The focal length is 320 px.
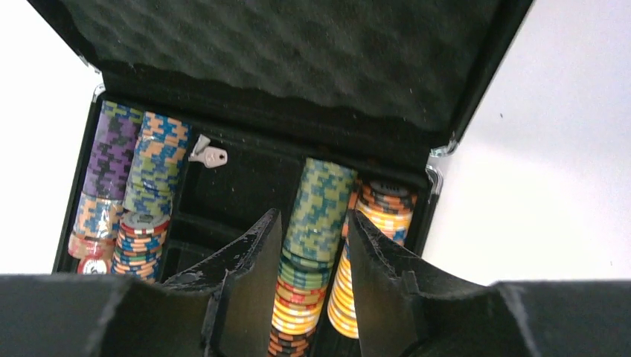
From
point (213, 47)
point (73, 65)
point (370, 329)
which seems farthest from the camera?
point (73, 65)

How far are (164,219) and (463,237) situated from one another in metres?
0.240

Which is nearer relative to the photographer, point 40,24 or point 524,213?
point 524,213

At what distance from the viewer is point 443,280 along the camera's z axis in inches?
2.81

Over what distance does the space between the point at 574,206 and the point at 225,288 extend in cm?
25.8

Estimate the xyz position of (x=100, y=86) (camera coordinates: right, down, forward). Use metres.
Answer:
(-0.189, -0.080, 0.277)

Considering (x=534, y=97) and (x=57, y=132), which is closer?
(x=534, y=97)

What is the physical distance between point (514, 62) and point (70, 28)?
0.337 m

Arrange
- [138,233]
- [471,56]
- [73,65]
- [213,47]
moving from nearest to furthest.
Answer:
[471,56] < [213,47] < [138,233] < [73,65]

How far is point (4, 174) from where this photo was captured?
1.143 ft

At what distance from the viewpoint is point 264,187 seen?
27.0 cm

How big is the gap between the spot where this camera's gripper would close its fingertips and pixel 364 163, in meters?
0.083

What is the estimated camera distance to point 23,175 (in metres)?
0.343

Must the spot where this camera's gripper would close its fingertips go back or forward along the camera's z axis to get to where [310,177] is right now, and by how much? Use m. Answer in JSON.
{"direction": "forward", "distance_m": 0.074}

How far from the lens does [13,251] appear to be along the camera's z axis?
0.344 metres

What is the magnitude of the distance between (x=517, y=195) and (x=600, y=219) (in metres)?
0.055

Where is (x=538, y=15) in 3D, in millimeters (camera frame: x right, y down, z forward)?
(161, -119, 232)

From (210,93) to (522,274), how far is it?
0.881 feet

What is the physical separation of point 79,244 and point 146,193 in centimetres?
7.8

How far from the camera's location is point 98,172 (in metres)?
0.263

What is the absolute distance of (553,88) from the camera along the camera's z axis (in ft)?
0.753

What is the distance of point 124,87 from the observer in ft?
0.869

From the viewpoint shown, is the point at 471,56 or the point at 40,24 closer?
the point at 471,56

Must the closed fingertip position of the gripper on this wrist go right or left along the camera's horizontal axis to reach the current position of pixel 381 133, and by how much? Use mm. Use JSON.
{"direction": "right", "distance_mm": 44}

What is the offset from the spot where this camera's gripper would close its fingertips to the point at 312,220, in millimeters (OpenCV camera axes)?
(-3, 12, 72)

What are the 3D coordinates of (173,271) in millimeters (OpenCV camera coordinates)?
(-129, 82, 284)

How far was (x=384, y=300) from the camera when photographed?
7.4 centimetres
